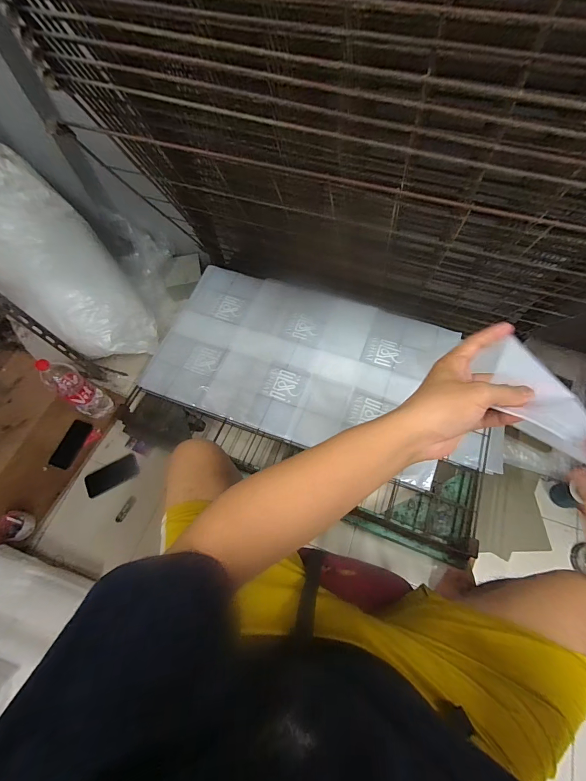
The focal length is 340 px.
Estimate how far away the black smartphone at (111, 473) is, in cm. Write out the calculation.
Opposite edges: (85, 489), (137, 462)
Actual span across the view ≈ 19.4 cm
Apparent span = √((137 − 85)² + (489 − 462)²) = 59 px
Distance = focal length × actual span / apparent span = 340 × 19.4 / 59 = 111.8 cm
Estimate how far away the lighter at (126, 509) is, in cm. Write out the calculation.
Opposite edges: (134, 496), (116, 523)
Actual span across the view ≈ 10.0 cm
Apparent span = √((134 − 116)² + (523 − 496)²) = 32 px
Distance = focal length × actual span / apparent span = 340 × 10.0 / 32 = 106.2 cm
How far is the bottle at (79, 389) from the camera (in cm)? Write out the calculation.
Opposite edges: (37, 360), (109, 414)
Actual span across the view ≈ 27.8 cm
Apparent span = √((109 − 37)² + (414 − 360)²) = 90 px
Distance = focal length × actual span / apparent span = 340 × 27.8 / 90 = 105.0 cm
